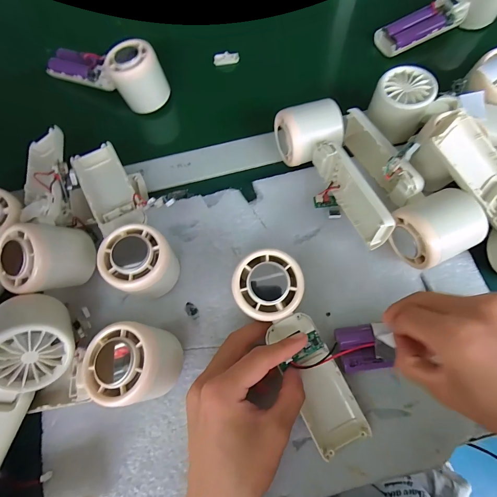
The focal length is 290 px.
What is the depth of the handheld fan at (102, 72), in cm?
35.2
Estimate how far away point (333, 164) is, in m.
0.255
